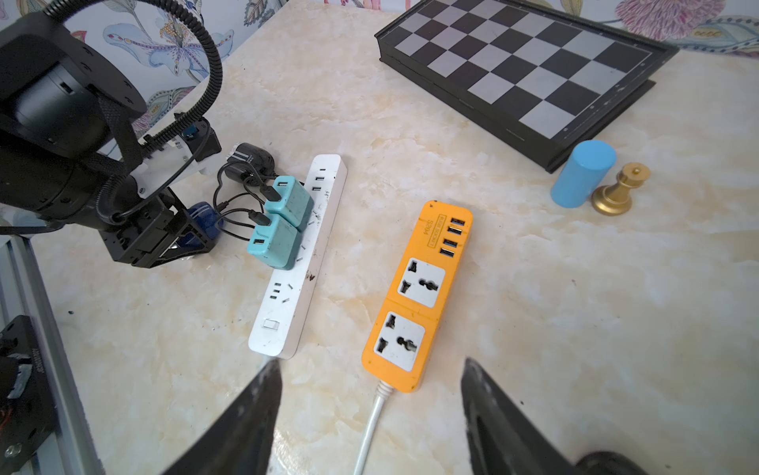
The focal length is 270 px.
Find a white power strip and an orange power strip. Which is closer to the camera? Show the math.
White power strip: pixel (280, 319), depth ~ 25.9 cm
Orange power strip: pixel (399, 345), depth ~ 21.7 cm
Compare the depths: 21.7 < 25.9
Closer: orange power strip
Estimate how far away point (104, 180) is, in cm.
22.3
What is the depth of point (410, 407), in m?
0.222
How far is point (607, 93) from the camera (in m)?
0.263
